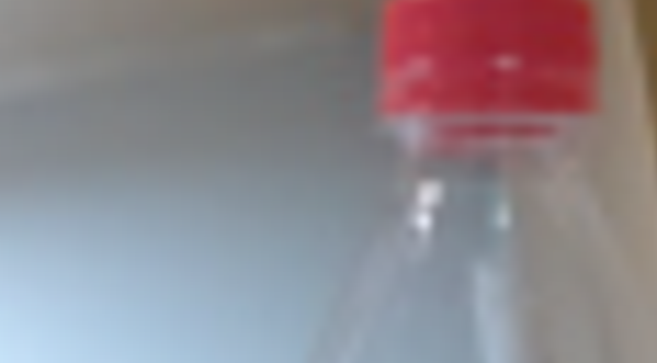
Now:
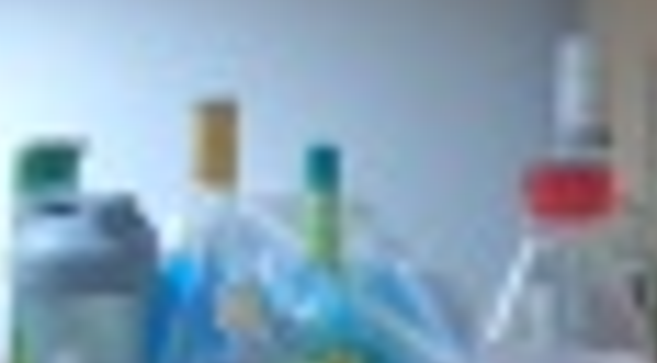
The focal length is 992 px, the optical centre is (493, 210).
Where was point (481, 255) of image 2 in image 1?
out of view
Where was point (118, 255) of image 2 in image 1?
out of view
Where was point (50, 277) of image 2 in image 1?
out of view
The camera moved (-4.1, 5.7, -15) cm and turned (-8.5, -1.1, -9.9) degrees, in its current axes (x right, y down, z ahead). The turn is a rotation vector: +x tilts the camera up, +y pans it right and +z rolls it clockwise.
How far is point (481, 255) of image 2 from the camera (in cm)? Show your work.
Same point in image 1: out of view, so can't triangulate
Depth ≈ 90.6 cm
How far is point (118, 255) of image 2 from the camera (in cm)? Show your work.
Same point in image 1: out of view, so can't triangulate
Depth ≈ 55.7 cm
